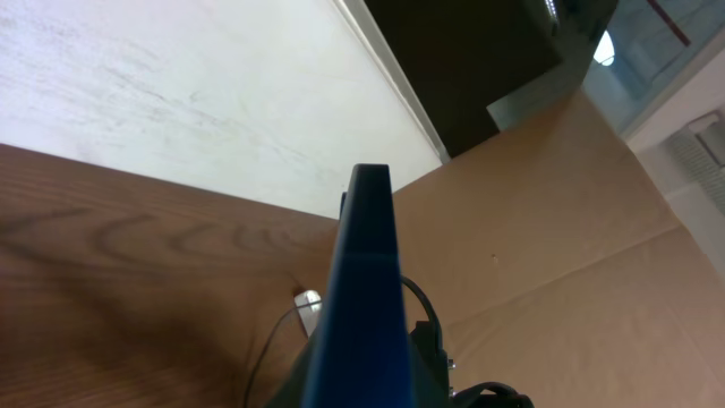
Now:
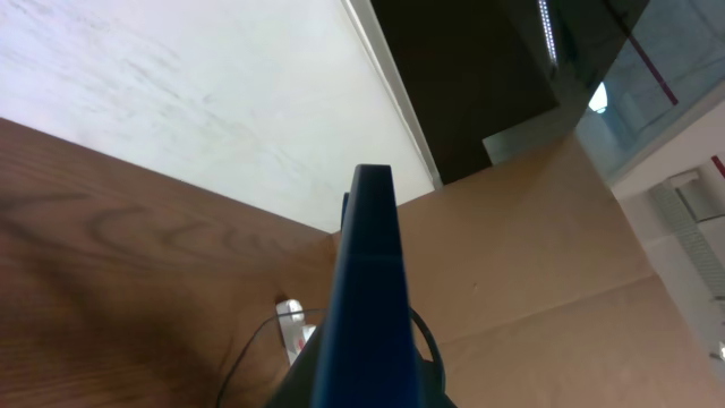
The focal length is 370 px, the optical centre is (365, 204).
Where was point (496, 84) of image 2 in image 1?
[493, 46]
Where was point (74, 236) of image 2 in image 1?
[80, 251]
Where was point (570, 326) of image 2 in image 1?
[594, 288]
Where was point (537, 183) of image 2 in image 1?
[547, 145]
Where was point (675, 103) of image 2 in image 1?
[688, 44]
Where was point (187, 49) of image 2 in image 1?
[164, 47]
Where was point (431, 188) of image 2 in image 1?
[438, 163]
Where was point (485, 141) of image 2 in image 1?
[489, 107]
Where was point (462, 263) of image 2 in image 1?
[478, 235]
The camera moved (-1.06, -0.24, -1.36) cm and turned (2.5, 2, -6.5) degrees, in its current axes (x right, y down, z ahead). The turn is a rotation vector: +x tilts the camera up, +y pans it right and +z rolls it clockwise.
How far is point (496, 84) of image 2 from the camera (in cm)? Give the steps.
Same point in image 1: (493, 46)
Lens distortion: small
With the camera's turn undone = (493, 46) rotated by (-2.5, -2, 6.5) degrees = (492, 81)
Disparity in x = 492 − 496 = -4 px, too small to triangulate
Depth by eye ≈ 74.7 cm
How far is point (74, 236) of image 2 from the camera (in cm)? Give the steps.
Same point in image 1: (80, 251)
Lens distortion: small
With the camera's turn undone = (80, 251) rotated by (-2.5, -2, 6.5) degrees = (53, 235)
Disparity in x = 53 − 74 = -21 px
Pixels from centre = 53 − 365 = -312 px
Depth = (focal length × move right − pixels from centre × move ahead) / disparity = (370 × (-1.06) − (-312) × (-1.36)) / (-21) = (-392.2 − 424.32) / (-21) = -816.52 / (-21) = 38.9 cm
